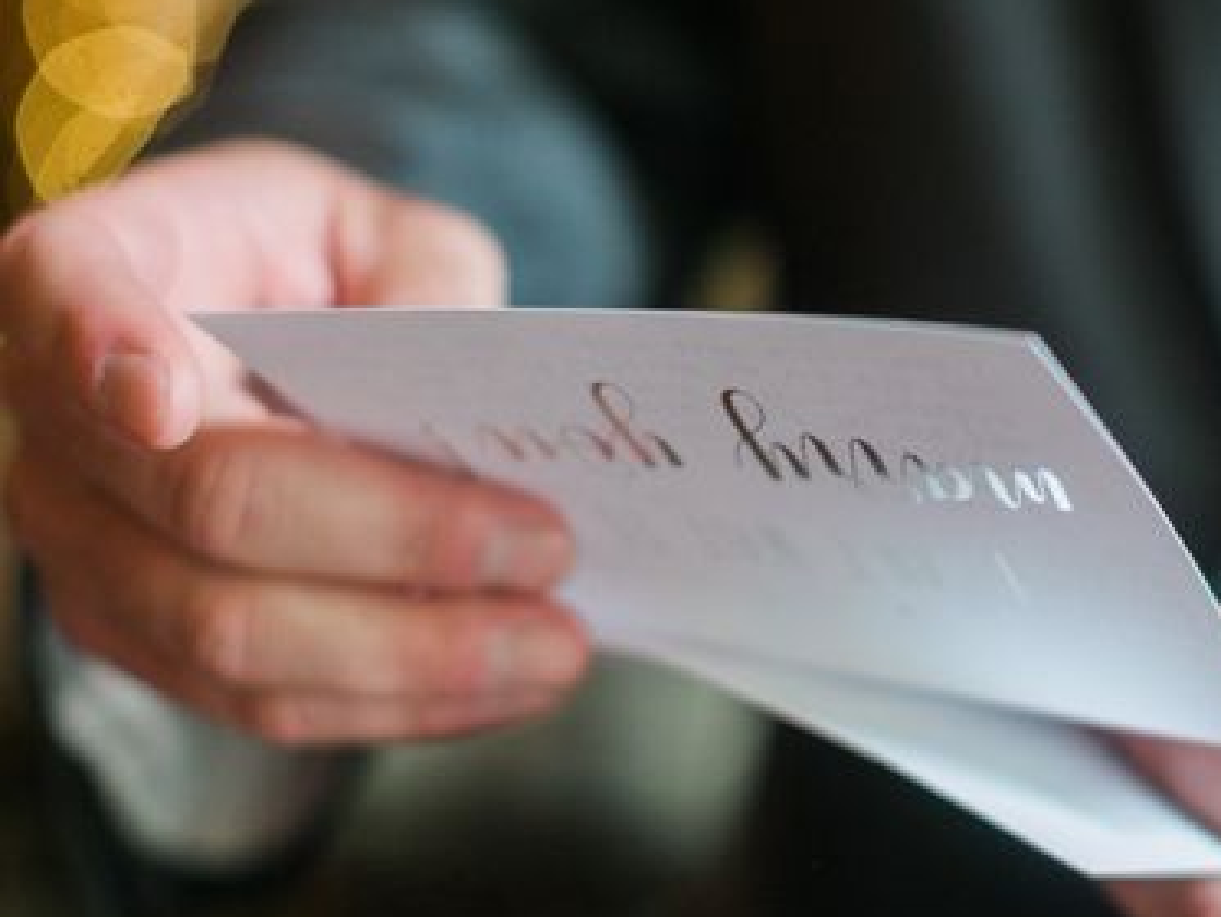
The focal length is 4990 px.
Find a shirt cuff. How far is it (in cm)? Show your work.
Location: (181, 767)
Opposite edges: (37, 673), (302, 840)
Size in pixels = √((302 − 37)² + (840 − 673)²) = 313 px
True size ≈ 6.4 cm
Depth = focal length × true size / size in pixels = 4990 × 6.4 / 313 = 102.0 cm
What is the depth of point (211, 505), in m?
0.854
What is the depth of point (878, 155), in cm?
102.8
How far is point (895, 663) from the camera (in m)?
0.832
